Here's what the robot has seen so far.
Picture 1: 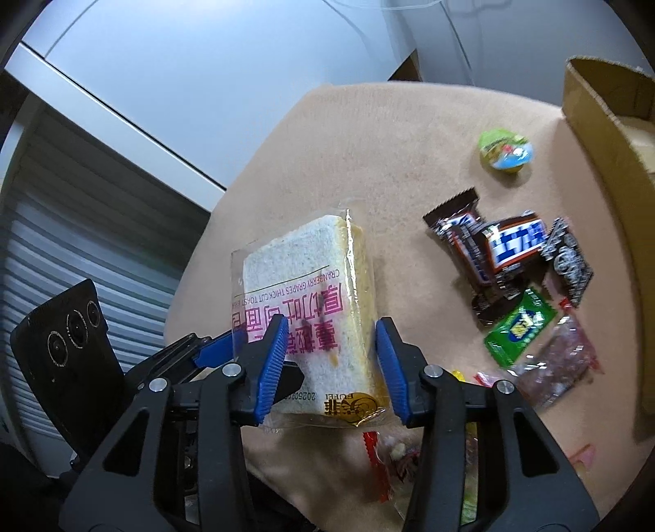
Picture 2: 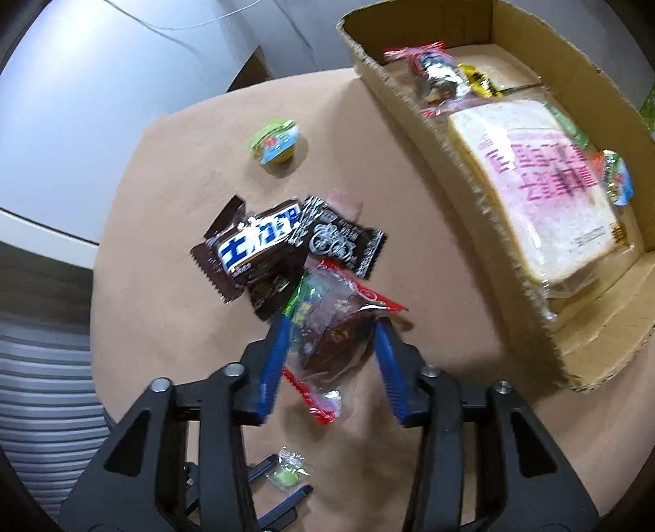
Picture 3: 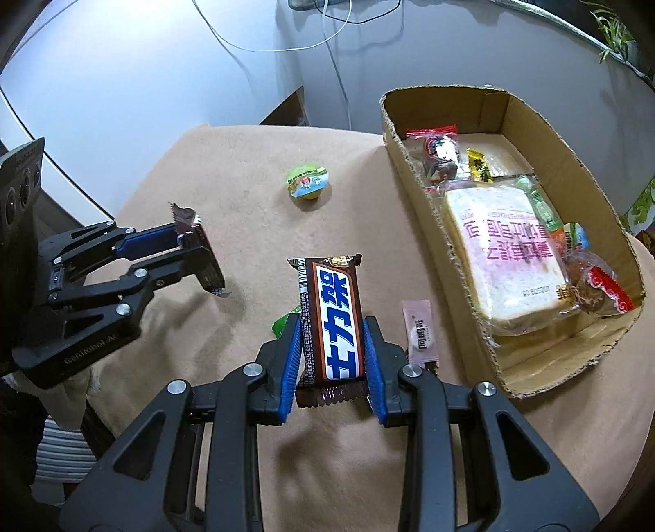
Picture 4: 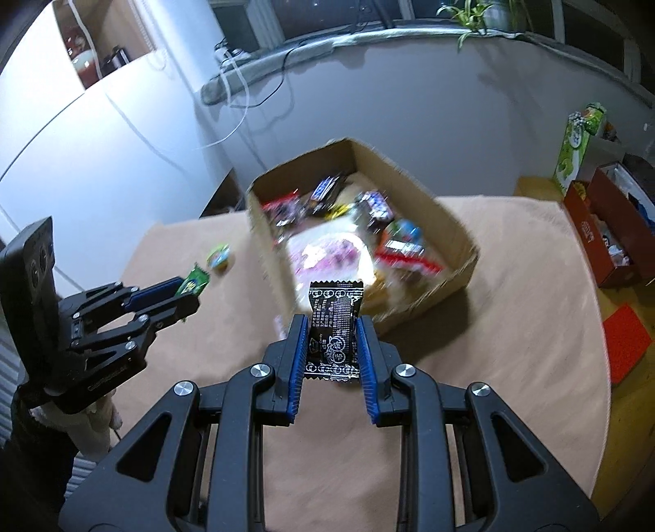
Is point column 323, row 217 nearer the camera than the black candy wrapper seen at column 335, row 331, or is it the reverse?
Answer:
The black candy wrapper seen at column 335, row 331.
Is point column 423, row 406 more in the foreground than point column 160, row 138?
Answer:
Yes.
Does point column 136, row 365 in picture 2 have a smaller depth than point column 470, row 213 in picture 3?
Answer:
No.
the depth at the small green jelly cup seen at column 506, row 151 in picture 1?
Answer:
Approx. 5.4 in.
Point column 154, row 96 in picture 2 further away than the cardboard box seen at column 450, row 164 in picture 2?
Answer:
Yes.
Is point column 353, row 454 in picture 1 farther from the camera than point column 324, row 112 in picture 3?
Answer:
No.
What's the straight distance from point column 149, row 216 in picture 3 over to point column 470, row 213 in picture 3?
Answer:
Approx. 14.1 in.
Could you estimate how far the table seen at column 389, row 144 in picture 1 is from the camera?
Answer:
Approx. 8.4 in.
